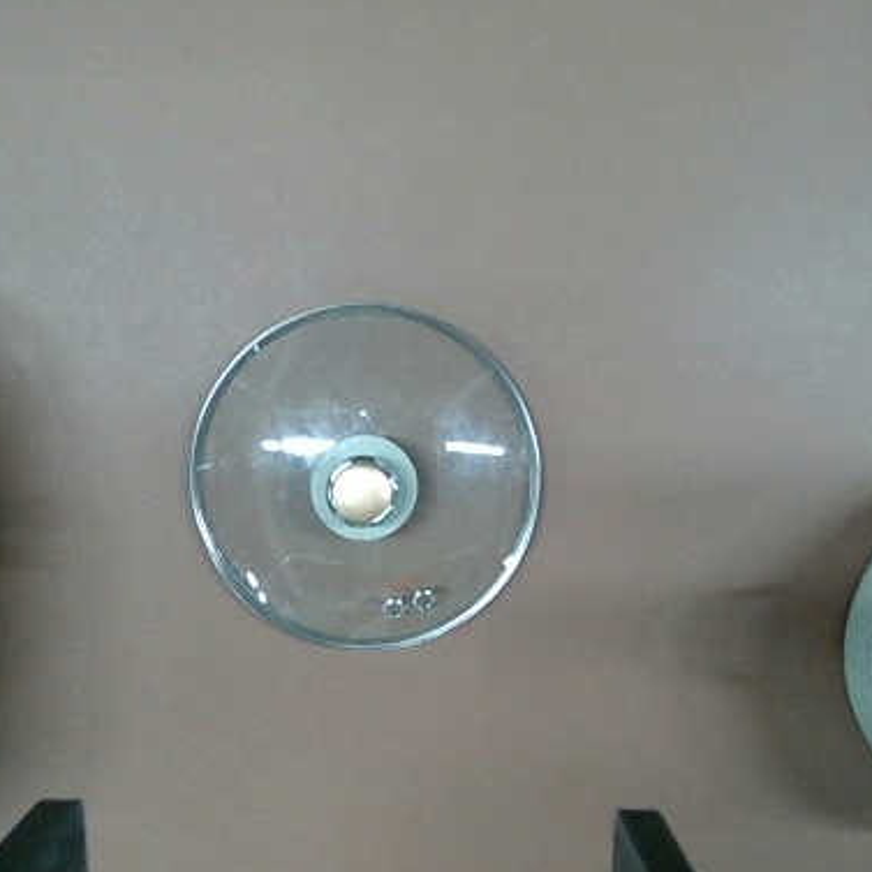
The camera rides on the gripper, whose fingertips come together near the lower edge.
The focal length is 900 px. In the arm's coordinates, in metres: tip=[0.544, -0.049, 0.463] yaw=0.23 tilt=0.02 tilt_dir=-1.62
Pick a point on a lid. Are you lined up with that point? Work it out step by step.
Lid: at (366, 445)
Spot straight below the gripper: (397, 533)
Gap right in the picture ≈ -0.019 m
Gap up in the picture ≈ 0.063 m
Picture right, in the arm's axes = (cos(yaw), sin(yaw)) = (cos(0.23), sin(0.23)) = (0.974, 0.228)
Picture up, in the arm's axes = (-sin(yaw), cos(yaw)) = (-0.228, 0.974)
Move = gap right × picture right + gap up × picture up = -0.019 × (0.974, 0.228) + 0.063 × (-0.228, 0.974) = (-0.033, 0.057) m
New position = tip + move = (0.544, -0.049) + (-0.033, 0.057) = (0.511, 0.008) m
Length of the move = √((-0.033)² + 0.057²) = 0.066 m
Lined up (within 0.02 m)? 0.066 ≥ 0.02, so no
